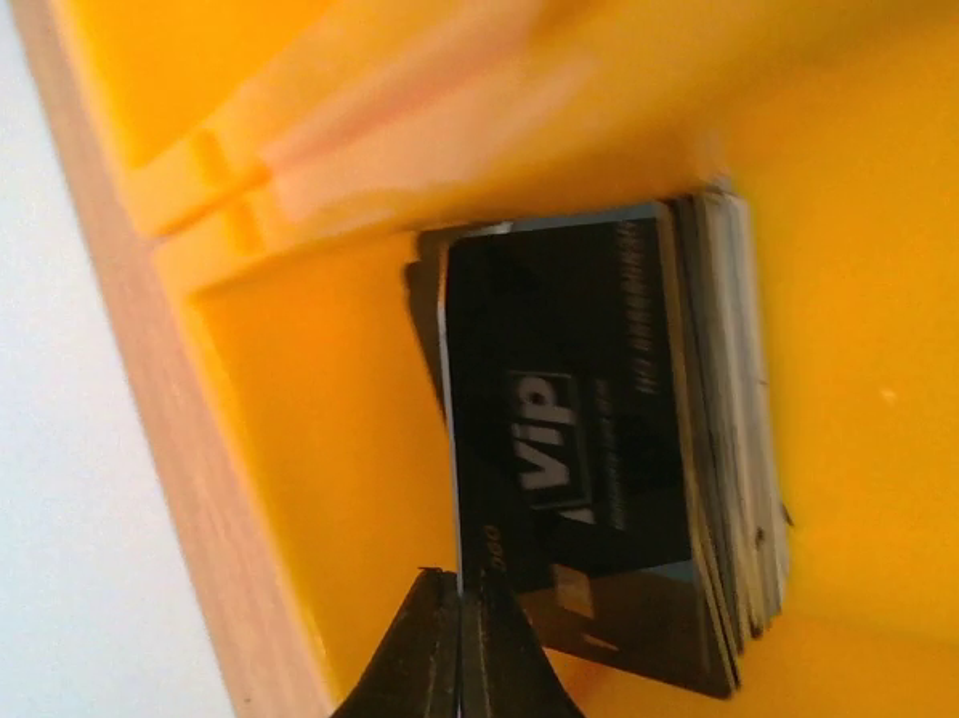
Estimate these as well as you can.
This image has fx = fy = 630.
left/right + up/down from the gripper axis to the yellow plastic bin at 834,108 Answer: Right: 0.057 meters / up: 0.068 meters.
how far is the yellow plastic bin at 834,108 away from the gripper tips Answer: Approx. 0.095 meters.
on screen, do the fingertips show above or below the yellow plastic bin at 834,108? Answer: Below.
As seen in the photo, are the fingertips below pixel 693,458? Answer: Yes.
